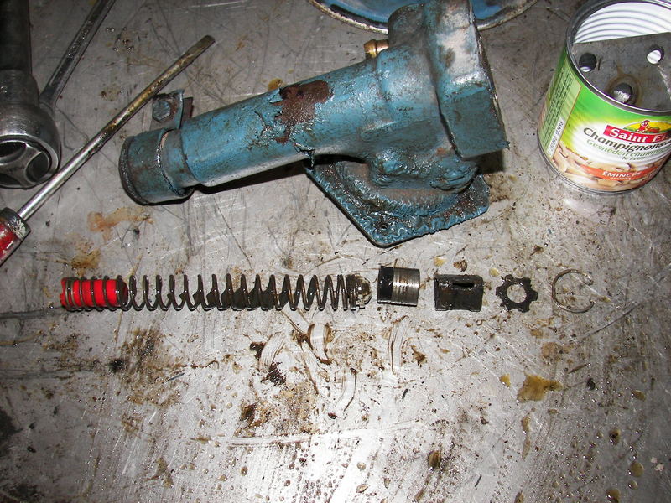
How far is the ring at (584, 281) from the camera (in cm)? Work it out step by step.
Edges: (572, 268), (572, 313)
Actual size ≈ 3.2 cm
Size in the image = 313 - 268 = 45 px
Focal length ≈ 700 px
Distance = focal length × actual size / size in the image = 700 × 3.2 / 45 = 49.8 cm
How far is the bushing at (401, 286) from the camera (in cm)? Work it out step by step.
Edges: (377, 285), (420, 285)
Actual size ≈ 3.0 cm
Size in the image = 420 - 377 = 43 px
Distance = focal length × actual size / size in the image = 700 × 3.0 / 43 = 48.8 cm
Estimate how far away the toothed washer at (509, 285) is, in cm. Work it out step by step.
Edges: (495, 293), (537, 293)
Actual size ≈ 3.0 cm
Size in the image = 537 - 495 = 42 px
Distance = focal length × actual size / size in the image = 700 × 3.0 / 42 = 50.0 cm
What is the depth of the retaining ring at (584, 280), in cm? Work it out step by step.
Edges: (572, 268), (572, 313)
Actual size ≈ 3.2 cm
Size in the image = 313 - 268 = 45 px
Distance = focal length × actual size / size in the image = 700 × 3.2 / 45 = 49.8 cm
